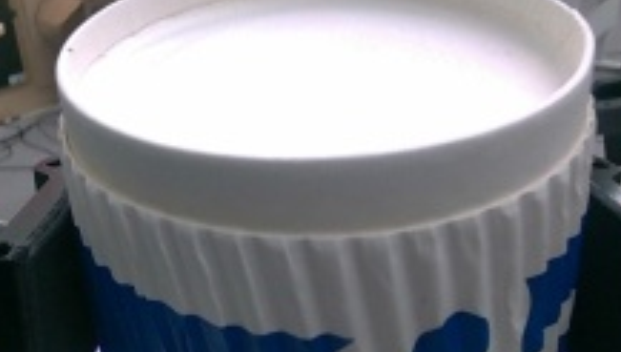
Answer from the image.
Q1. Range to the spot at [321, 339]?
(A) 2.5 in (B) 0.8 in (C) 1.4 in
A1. A

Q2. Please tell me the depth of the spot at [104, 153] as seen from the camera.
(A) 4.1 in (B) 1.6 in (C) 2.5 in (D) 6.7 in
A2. C

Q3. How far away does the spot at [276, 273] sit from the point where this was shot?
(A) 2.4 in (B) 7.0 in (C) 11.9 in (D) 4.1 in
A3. A

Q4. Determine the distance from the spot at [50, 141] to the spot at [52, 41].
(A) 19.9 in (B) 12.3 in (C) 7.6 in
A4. A

